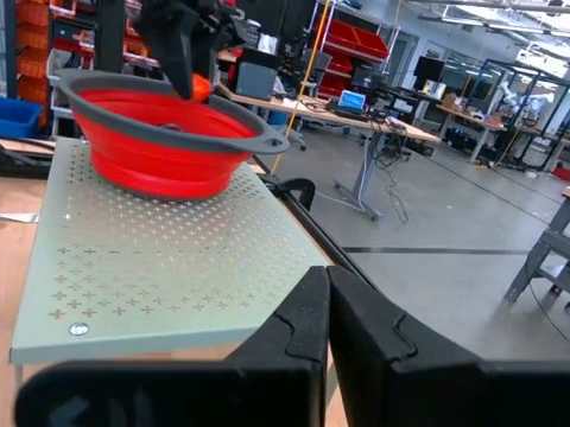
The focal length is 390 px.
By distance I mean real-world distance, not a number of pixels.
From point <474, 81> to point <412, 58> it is 1.0m.
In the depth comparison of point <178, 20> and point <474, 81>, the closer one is point <178, 20>.
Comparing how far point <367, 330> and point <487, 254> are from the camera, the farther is point <487, 254>.
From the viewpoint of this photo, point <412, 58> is 5.5m away.
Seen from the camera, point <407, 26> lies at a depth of 5.4m.
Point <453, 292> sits 2.5m from the camera.
